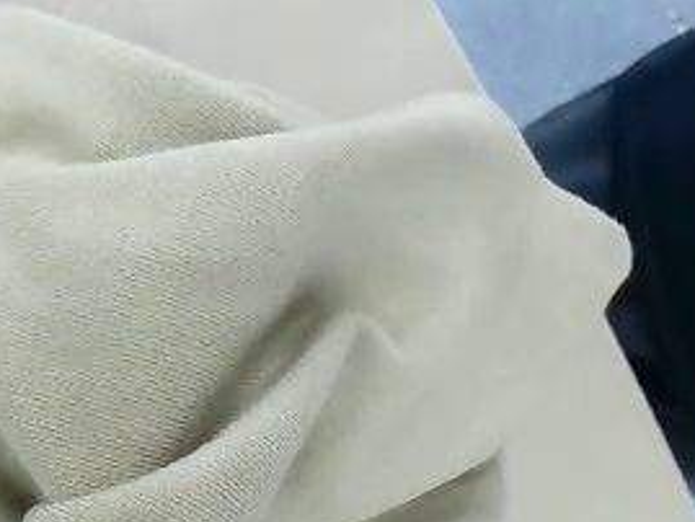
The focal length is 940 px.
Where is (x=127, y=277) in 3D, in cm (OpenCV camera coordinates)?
(-2.5, 0.2, 10.4)

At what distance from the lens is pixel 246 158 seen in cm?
11.2

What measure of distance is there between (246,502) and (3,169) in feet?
0.164

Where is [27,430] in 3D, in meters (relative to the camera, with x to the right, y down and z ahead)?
(-0.037, 0.019, 0.102)

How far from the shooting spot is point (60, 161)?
0.367ft

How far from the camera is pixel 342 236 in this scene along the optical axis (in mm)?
121

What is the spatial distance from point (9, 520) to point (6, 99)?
58 millimetres

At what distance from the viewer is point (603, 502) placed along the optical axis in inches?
16.97

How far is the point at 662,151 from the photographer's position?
0.507 m

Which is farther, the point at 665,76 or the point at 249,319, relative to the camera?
the point at 665,76

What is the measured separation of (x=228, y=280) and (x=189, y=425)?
1.8cm

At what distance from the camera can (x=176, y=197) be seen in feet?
0.353

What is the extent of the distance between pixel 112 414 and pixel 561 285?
83mm

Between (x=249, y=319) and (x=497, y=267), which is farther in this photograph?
(x=497, y=267)

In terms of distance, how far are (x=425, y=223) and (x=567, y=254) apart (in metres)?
0.035

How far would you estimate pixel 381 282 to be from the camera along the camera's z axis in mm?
128

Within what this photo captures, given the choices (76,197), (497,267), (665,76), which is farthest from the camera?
(665,76)

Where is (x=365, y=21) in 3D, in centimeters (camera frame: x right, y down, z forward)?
(0.9, -11.7, 44.7)

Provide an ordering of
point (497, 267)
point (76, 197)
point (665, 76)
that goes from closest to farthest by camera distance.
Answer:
point (76, 197) < point (497, 267) < point (665, 76)

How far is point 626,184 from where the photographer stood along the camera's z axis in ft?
1.757

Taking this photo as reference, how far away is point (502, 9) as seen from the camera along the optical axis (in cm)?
149.1

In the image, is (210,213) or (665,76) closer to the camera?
(210,213)
